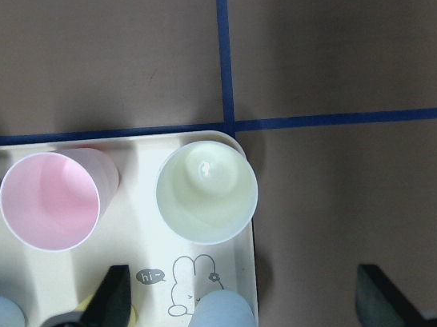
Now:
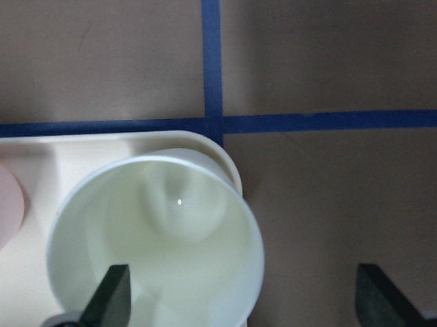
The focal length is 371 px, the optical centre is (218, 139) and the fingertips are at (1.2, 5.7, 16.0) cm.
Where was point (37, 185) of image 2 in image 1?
[125, 166]
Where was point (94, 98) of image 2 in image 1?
[158, 113]
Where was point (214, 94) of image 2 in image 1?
[228, 108]
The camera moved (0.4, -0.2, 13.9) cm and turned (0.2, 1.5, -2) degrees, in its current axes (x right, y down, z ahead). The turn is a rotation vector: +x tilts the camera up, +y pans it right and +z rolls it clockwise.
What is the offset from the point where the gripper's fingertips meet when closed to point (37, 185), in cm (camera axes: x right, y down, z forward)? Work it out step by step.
Same point in image 1: (125, 166)
Lens distortion: small
Corrected for the turn = (125, 166) rotated by (-0.2, -1.5, 2) degrees = (114, 164)
Disparity in x = 114 - 37 = 77 px
Pixels from centre = 114 - 218 = -104 px
Depth = (focal length * move right - pixels from centre * move ahead) / disparity = (371 * 0.4 - (-104) * 13.9) / 77 = (148.4 - (-1445.6)) / 77 = 1594 / 77 = 20.7 cm
Right of the camera = (x - centre x) * depth / focal length = (37 - 218) * 20.7 / 371 = -10.1 cm
Down from the camera = (y - centre y) * depth / focal length = (185 - 139) * 20.7 / 371 = 2.6 cm
Offset = (right, down, depth) - fingertips = (-10.1, 2.6, 20.7) - (1.2, 5.7, 16.0) = (-11.3, -3.1, 4.7) cm
If I closed now, would that point be between the fingertips? no
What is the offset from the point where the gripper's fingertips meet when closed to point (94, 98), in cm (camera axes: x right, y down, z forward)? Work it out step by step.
Same point in image 1: (158, 113)
Lens distortion: small
Corrected for the turn = (158, 113) rotated by (-0.2, -1.5, 2) degrees = (149, 112)
Disparity in x = 149 - 94 = 55 px
Pixels from centre = 149 - 218 = -69 px
Depth = (focal length * move right - pixels from centre * move ahead) / disparity = (371 * 0.4 - (-69) * 13.9) / 55 = (148.4 - (-959.1)) / 55 = 1107.5 / 55 = 20.1 cm
Right of the camera = (x - centre x) * depth / focal length = (94 - 218) * 20.1 / 371 = -6.7 cm
Down from the camera = (y - centre y) * depth / focal length = (98 - 139) * 20.1 / 371 = -2.2 cm
Offset = (right, down, depth) - fingertips = (-6.7, -2.2, 20.1) - (1.2, 5.7, 16.0) = (-7.9, -7.9, 4.1) cm
If I closed now, would that point be between the fingertips? no
